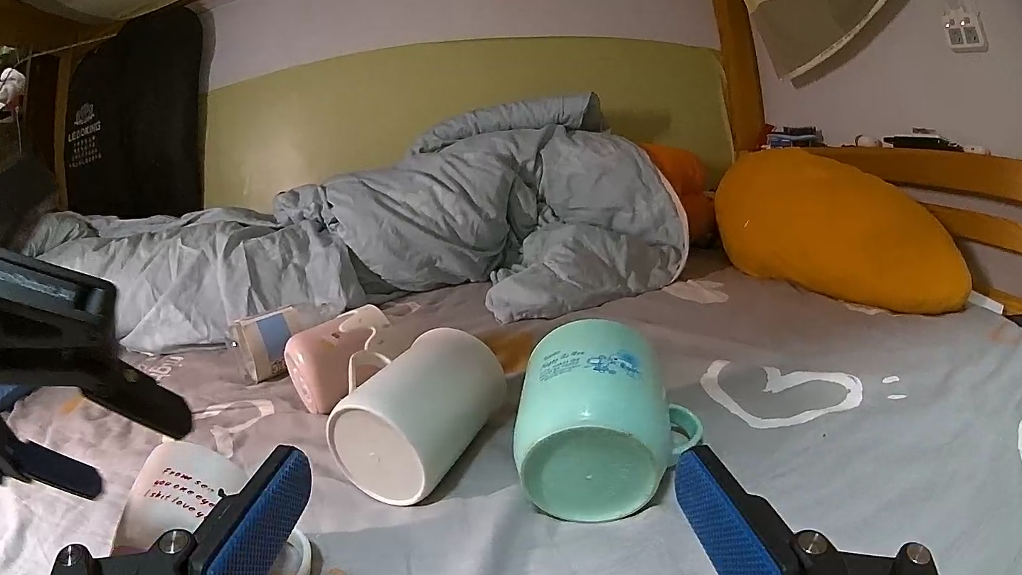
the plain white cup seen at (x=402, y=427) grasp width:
7.2 centimetres
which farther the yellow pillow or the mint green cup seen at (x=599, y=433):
the yellow pillow
